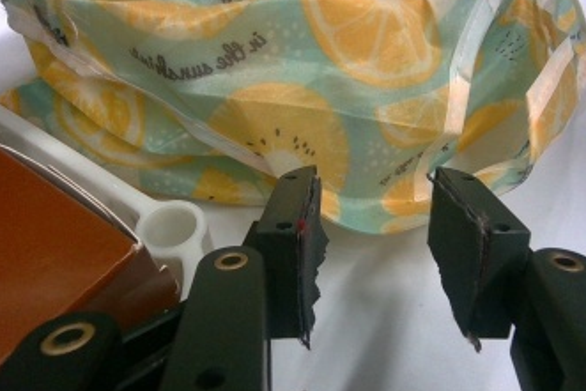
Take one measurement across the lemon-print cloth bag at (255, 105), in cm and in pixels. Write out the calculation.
Actual span ~ 17.8 cm
Opposite edges: (6, 105), (574, 105)
Span in the image = 574 - 6 = 568 px
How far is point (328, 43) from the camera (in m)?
0.102
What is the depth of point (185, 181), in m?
0.128
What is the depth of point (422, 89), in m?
0.111
